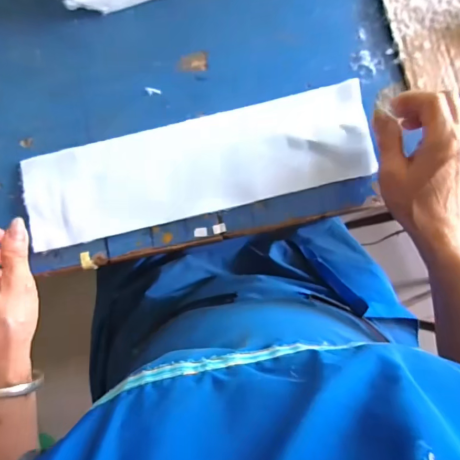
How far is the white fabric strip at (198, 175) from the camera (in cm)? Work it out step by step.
Endpoints: (25, 210), (369, 127)
Physical size ≈ 34.5 cm
Apparent size = √((369 - 25)² + (210 - 127)²) = 354 px
Focal length ≈ 360 px
Depth = focal length × physical size / apparent size = 360 × 34.5 / 354 = 35.1 cm
